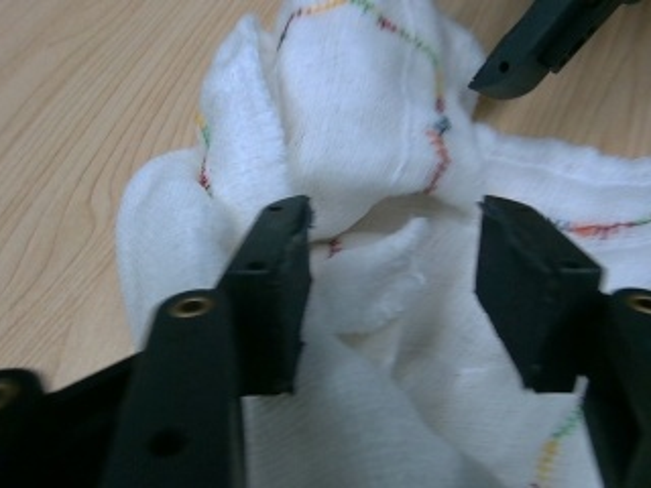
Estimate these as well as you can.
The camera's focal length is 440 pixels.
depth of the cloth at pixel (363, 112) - 10.2 cm
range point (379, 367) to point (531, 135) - 10.7 cm
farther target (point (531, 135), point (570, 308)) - point (531, 135)
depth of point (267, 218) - 9.2 cm
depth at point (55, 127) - 18.8 cm
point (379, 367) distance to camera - 10.4 cm
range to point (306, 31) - 11.1 cm
